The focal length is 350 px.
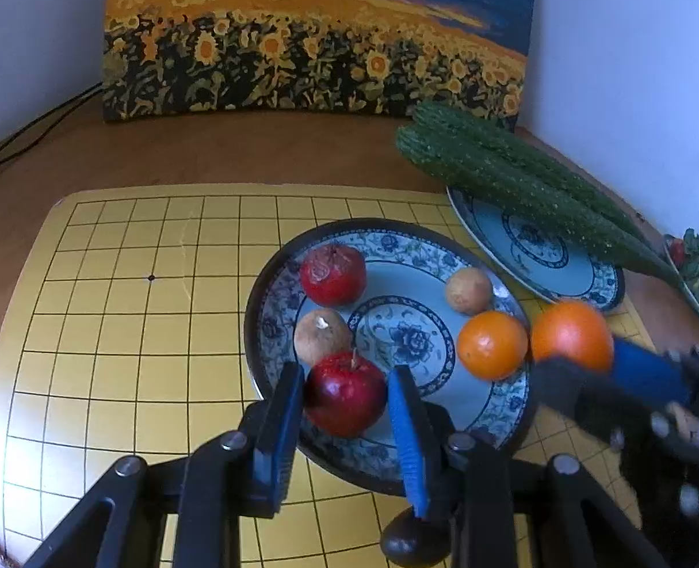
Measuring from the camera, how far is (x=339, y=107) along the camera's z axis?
1.076 ft

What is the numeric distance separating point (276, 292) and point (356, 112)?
0.257m

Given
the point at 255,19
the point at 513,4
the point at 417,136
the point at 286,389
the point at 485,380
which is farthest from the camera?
the point at 513,4

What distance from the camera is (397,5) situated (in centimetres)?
27.9

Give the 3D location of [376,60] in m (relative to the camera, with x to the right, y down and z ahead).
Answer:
(0.029, -0.229, 0.310)

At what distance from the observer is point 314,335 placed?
5.45 inches

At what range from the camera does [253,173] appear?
23.9cm

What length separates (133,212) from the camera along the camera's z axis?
7.39 inches

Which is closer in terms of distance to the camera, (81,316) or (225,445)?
(225,445)

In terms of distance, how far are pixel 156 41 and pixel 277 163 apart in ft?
0.585

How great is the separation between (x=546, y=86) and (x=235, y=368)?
548 millimetres

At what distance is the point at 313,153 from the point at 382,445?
0.737 feet

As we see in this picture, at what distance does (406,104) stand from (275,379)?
1.083 feet

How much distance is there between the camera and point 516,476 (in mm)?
69

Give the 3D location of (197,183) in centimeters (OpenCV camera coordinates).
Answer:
(-10.2, -6.7, 21.5)

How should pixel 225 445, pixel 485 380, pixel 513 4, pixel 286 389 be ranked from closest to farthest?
pixel 225 445 < pixel 286 389 < pixel 485 380 < pixel 513 4

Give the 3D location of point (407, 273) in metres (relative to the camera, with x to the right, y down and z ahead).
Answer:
(0.032, -0.006, 0.197)

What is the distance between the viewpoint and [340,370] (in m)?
0.120

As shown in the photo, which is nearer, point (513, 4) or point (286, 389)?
point (286, 389)

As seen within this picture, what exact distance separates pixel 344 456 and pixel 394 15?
0.383m

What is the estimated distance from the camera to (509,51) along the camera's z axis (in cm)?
34.2

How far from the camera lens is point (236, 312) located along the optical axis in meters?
0.163
